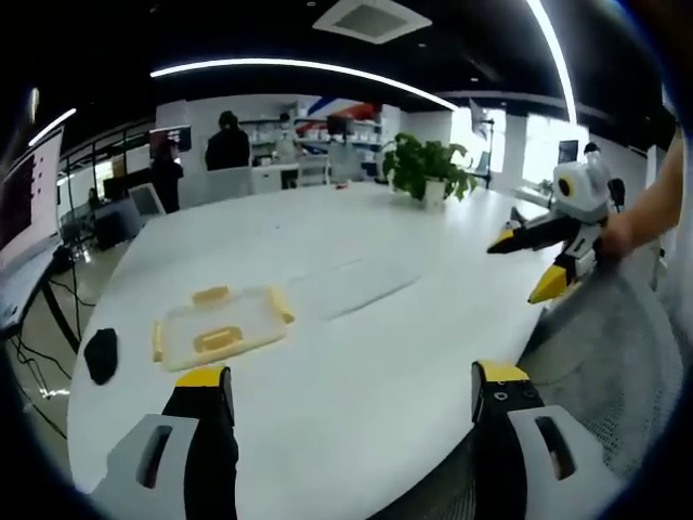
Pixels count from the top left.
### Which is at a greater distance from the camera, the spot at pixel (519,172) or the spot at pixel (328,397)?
The spot at pixel (519,172).

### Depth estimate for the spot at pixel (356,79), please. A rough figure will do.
About 4.0 metres.

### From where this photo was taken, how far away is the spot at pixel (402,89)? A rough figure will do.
About 4.5 metres.

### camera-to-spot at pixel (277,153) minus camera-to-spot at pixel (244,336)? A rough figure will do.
About 3.6 metres.

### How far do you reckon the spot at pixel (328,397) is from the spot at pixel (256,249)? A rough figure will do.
About 0.4 metres.

